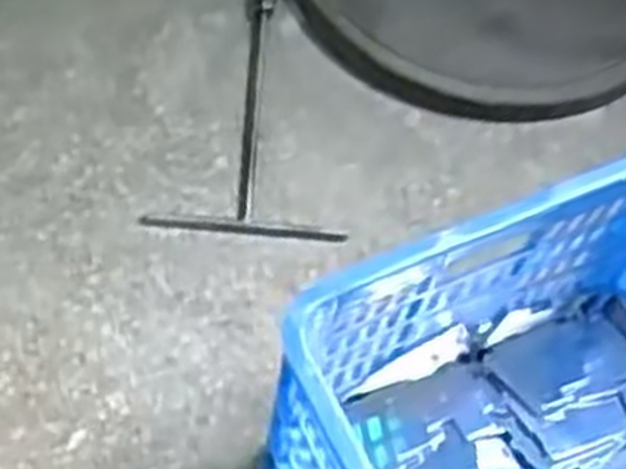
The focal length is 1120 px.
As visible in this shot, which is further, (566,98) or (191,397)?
(566,98)

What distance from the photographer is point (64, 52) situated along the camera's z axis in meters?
1.01

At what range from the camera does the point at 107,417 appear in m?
0.88

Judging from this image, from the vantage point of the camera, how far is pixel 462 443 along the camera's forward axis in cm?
83.7

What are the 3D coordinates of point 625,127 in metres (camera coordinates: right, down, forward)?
(0.273, -0.093, 1.027)

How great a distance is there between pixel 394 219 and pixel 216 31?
0.24 meters

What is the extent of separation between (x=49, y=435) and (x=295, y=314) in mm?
295

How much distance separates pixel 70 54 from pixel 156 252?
0.21 m

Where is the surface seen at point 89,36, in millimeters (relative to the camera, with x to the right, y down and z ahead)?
(-205, -182, 1021)

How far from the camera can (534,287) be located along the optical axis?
2.753ft

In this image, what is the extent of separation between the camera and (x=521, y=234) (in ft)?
2.46

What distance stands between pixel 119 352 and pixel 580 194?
1.263 feet

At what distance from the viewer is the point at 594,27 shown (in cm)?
99.1

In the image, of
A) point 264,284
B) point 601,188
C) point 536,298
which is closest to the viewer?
point 601,188

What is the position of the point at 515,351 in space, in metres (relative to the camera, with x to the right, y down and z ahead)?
(0.155, 0.091, 0.887)

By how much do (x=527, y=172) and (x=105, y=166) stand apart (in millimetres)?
369

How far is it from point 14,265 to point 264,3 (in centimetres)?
33.5

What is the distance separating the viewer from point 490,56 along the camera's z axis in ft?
3.32

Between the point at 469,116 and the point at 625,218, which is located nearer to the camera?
the point at 625,218

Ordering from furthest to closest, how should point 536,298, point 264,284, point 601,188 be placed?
point 264,284 > point 536,298 > point 601,188

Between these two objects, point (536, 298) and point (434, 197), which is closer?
point (536, 298)

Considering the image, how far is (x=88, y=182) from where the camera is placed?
95.7 centimetres

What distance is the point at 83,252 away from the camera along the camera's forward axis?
0.93m
